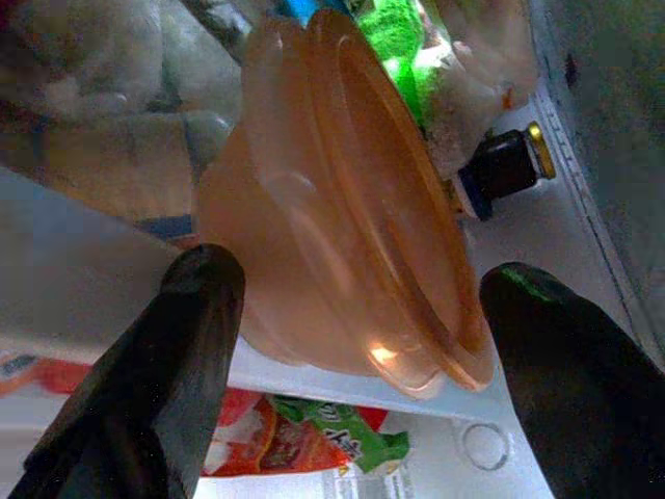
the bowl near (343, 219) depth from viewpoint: 8.0 centimetres
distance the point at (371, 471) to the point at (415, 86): 37.6 centimetres
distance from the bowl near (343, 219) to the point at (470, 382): 5.8 centimetres
